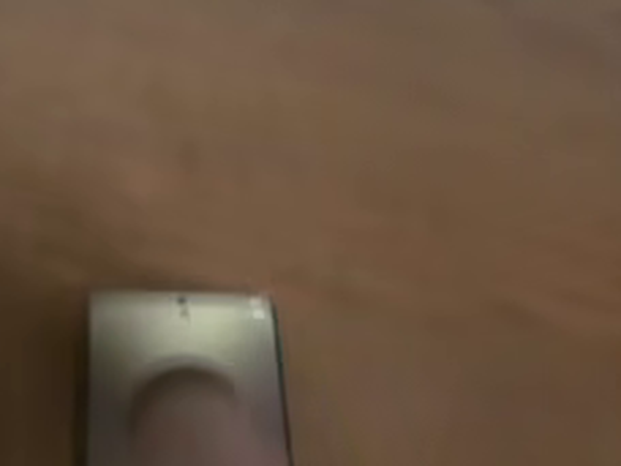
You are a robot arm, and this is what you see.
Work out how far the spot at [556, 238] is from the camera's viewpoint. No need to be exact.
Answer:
46 cm.
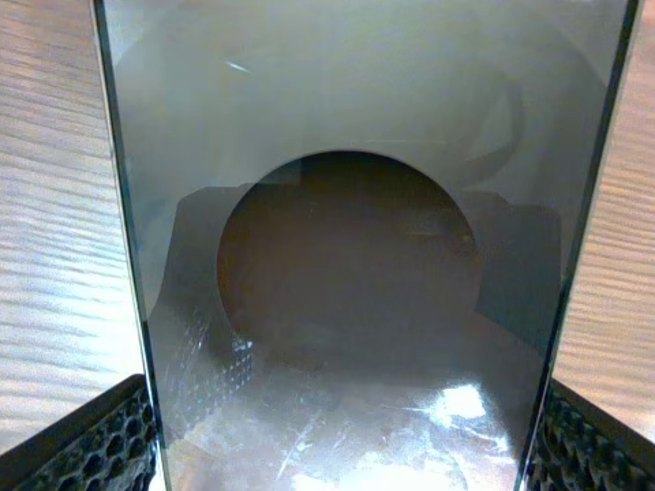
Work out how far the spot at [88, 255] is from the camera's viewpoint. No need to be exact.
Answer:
15 cm.
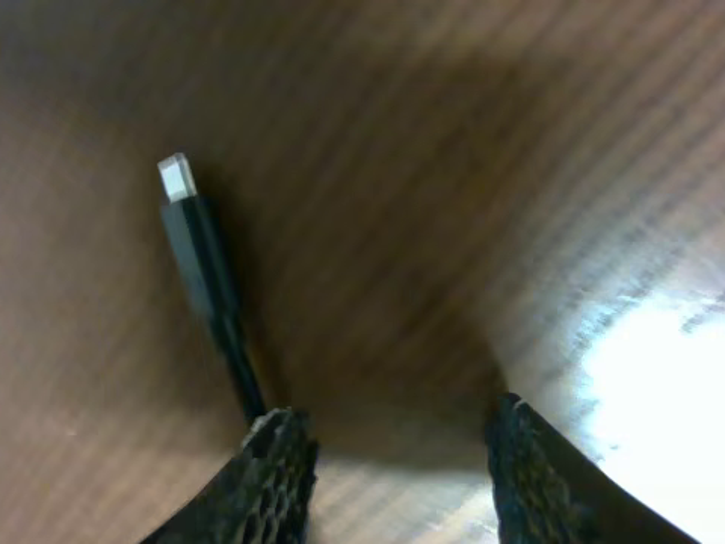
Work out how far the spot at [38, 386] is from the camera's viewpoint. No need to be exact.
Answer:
11 cm.
